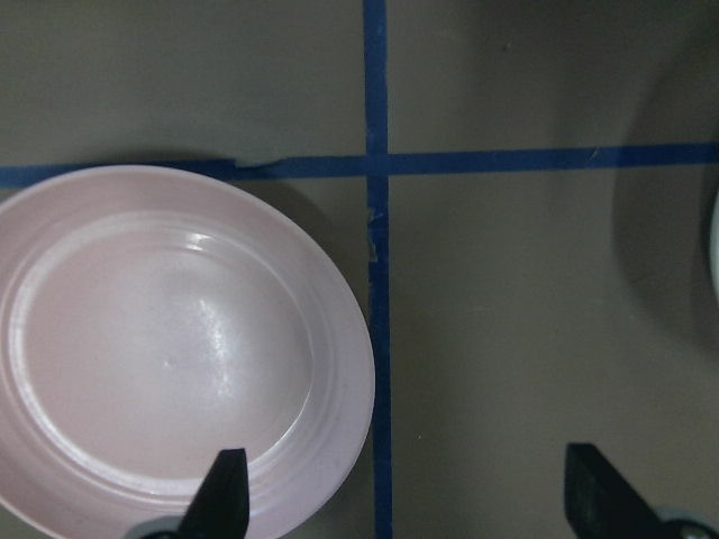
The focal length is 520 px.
Can you see whether the point at (574, 140) or the point at (491, 435) is farther from the camera?
the point at (491, 435)
How far from the camera would you say the point at (387, 203) is?
about 247 mm
Depth to the point at (629, 176), please.
about 248 mm
How far from the camera would you say the point at (261, 125) is?
about 235 mm
Tell me the distance from the camera to the point at (553, 61).
about 232 mm
In this picture, how far from the camera is the point at (479, 282)?
about 261 mm
Measure how far the point at (387, 203) and the point at (491, 435) are from each other.
about 141 mm
